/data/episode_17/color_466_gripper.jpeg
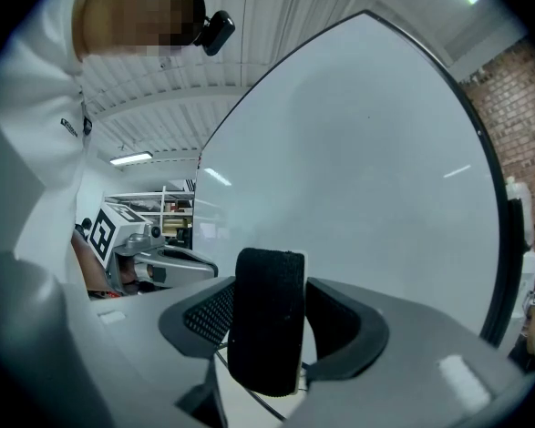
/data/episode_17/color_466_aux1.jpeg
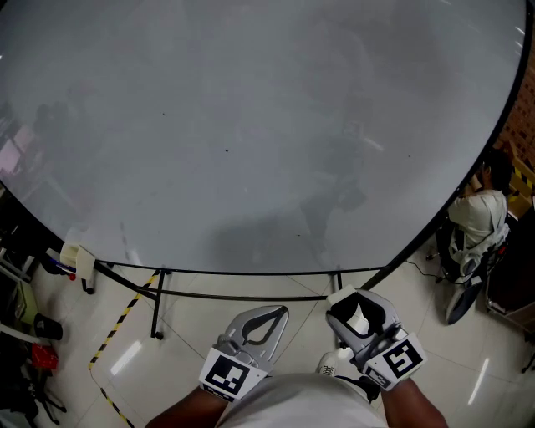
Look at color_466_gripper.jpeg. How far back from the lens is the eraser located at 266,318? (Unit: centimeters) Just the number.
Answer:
9
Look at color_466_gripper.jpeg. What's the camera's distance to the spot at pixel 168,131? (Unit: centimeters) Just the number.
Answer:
213
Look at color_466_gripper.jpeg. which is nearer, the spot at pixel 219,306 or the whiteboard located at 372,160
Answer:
spot at pixel 219,306
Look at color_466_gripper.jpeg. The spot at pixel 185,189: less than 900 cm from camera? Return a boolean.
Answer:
true
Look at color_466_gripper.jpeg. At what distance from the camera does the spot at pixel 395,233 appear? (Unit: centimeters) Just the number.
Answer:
14
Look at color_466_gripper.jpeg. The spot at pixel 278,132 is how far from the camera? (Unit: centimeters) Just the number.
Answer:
33
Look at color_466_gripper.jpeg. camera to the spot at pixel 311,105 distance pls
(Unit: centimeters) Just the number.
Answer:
25
